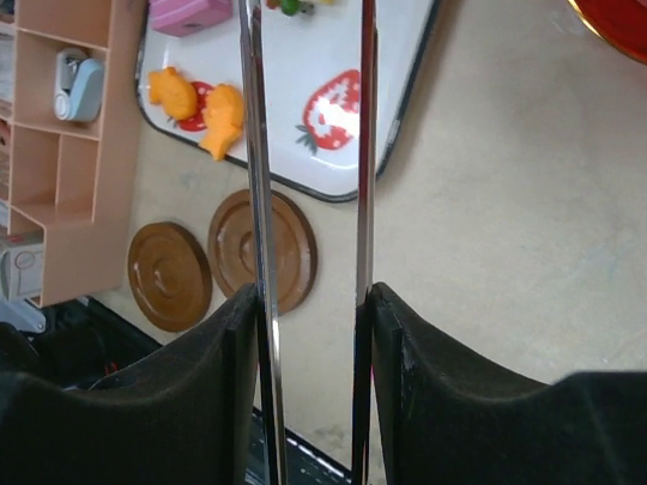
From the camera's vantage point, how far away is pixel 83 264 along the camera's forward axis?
0.462 meters

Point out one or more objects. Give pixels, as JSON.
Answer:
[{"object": "tweezers", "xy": [366, 128]}]

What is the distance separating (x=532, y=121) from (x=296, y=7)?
0.179 m

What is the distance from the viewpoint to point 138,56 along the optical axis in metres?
0.427

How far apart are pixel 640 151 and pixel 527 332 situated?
12.4cm

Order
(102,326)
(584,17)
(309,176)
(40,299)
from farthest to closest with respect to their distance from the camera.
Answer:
1. (102,326)
2. (40,299)
3. (309,176)
4. (584,17)

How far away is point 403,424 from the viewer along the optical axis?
85 millimetres

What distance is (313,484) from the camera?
0.407m

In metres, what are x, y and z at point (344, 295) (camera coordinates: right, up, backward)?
(0.016, -0.041, -0.368)

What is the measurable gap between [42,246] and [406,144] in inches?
13.26

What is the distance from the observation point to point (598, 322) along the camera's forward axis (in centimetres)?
27.9

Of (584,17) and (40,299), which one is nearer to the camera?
(584,17)

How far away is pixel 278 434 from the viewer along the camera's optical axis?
0.116 meters

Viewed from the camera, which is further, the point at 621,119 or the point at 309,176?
the point at 309,176

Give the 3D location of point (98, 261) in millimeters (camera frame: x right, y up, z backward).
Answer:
(-231, -20, -478)

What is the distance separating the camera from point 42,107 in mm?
433

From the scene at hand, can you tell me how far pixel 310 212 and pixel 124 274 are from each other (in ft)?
0.840

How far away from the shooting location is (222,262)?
1.369ft
